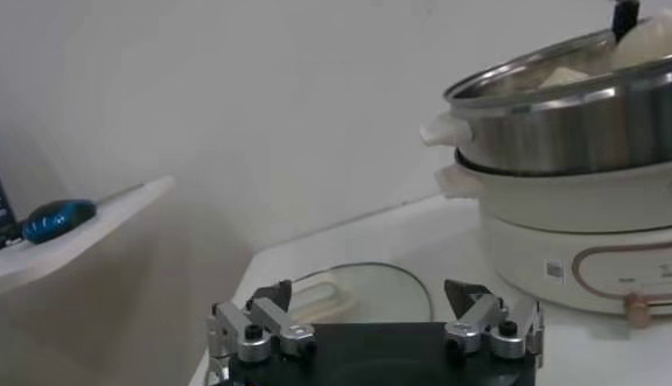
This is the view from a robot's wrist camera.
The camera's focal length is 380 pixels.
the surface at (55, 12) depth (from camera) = 68cm
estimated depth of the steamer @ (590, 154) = 28cm
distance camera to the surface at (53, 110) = 73cm
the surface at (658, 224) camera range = 28cm
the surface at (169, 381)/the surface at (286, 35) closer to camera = the surface at (286, 35)
